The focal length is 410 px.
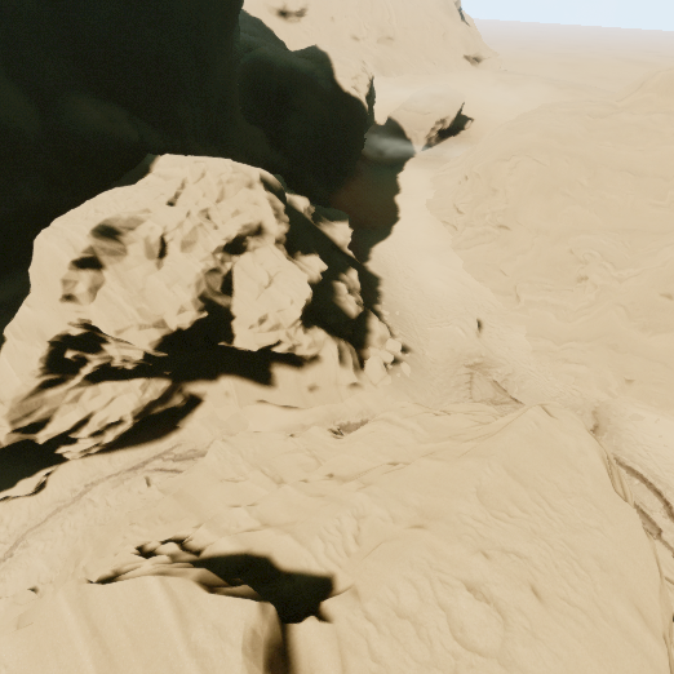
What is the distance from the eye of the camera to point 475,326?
92.8ft

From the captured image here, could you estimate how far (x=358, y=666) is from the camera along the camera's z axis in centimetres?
614

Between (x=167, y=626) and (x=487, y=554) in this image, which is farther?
(x=487, y=554)

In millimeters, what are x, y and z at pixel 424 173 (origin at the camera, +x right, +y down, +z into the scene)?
(9640, -18068, 45214)

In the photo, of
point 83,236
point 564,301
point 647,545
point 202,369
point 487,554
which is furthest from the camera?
point 564,301

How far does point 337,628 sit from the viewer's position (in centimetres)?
631

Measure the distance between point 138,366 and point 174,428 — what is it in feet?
15.1

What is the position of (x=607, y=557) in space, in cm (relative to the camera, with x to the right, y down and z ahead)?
(480, 389, 732)

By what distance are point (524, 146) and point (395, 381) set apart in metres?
20.5

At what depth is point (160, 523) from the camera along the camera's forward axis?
11.8 meters

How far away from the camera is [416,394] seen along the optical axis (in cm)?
2392

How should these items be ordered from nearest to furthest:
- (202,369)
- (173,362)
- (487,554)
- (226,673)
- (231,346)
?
(226,673), (487,554), (231,346), (173,362), (202,369)

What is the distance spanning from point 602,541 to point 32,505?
2290 centimetres

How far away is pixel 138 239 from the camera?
17.1 metres

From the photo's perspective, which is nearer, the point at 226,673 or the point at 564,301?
the point at 226,673

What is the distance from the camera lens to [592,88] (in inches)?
2599

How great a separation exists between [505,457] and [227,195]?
18.3 metres

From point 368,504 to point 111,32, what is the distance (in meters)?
31.1

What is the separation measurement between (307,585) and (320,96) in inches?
1709

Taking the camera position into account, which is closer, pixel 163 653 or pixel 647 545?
pixel 163 653

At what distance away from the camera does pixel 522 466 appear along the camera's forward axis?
27.1 feet

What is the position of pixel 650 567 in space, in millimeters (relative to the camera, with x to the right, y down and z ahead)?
(5687, 4178, 7497)

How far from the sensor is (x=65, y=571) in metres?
14.2
